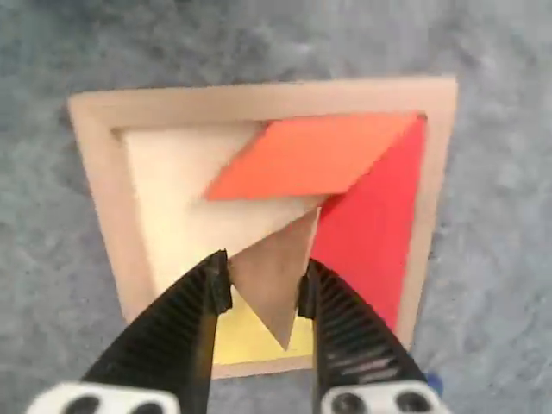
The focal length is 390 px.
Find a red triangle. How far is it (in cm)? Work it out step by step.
Position in the image: (365, 224)
Edge pixels: (322, 208), (411, 223)
Apparent size = √((411 - 322)² + (223 - 208)²) = 90 px
Physical size ≈ 3.5 cm
Distance = focal length · physical size / apparent size = 390 · 3.5 / 90 = 15.2 cm
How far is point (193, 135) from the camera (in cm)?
12.8
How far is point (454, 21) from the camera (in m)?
0.13
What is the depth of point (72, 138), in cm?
12.5
